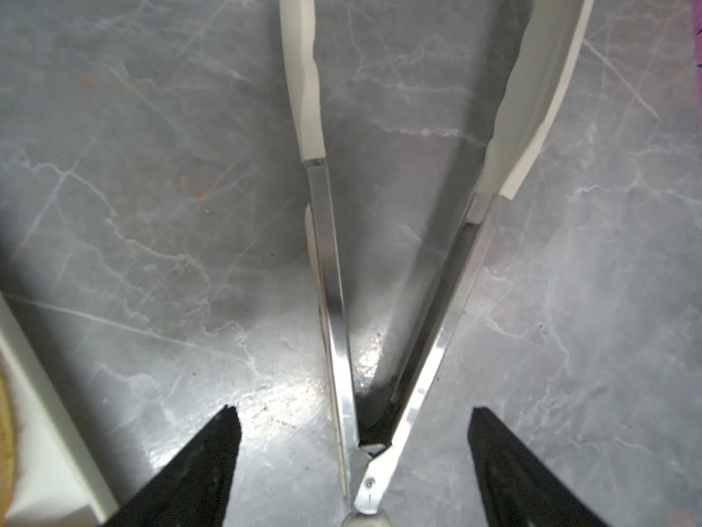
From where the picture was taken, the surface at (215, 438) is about 8.0cm away.
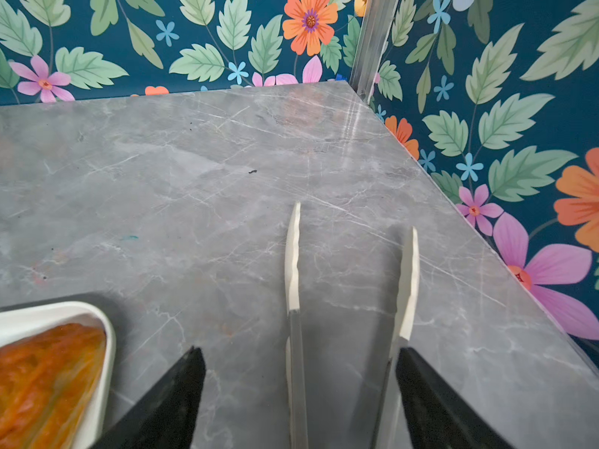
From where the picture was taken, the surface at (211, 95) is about 35.9cm away.
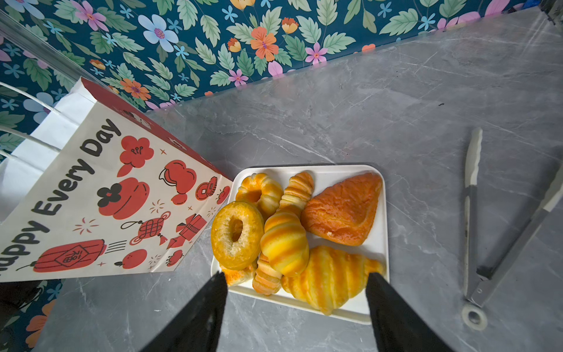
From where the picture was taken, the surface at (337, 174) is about 37.0cm away.
